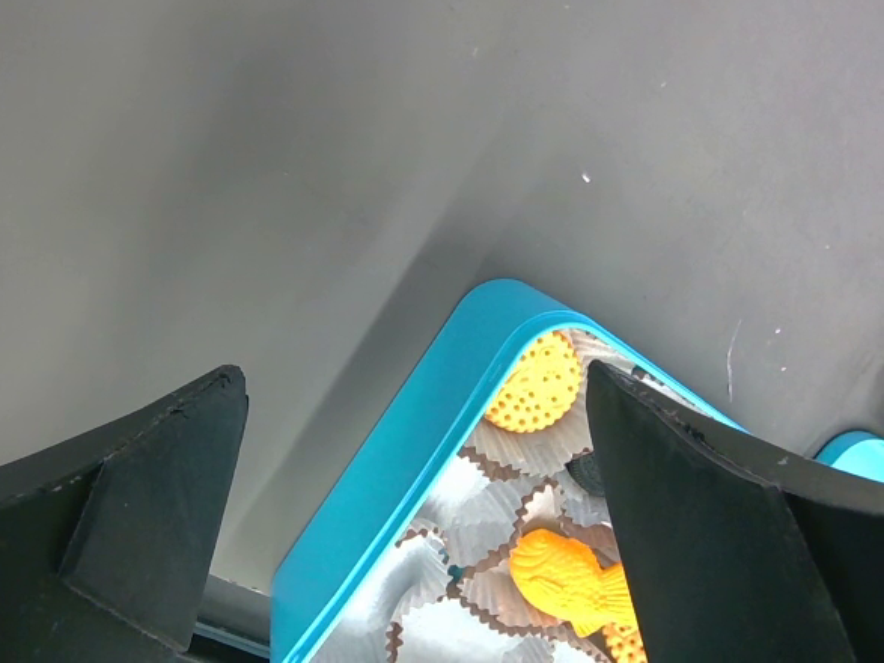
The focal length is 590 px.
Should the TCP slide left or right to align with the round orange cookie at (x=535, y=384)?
Right
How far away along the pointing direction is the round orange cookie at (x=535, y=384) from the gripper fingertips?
50 millimeters
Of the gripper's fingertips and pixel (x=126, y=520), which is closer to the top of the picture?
The gripper's fingertips
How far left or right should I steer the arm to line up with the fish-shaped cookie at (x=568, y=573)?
Right 69 millimeters
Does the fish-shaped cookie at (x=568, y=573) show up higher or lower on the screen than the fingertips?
Lower
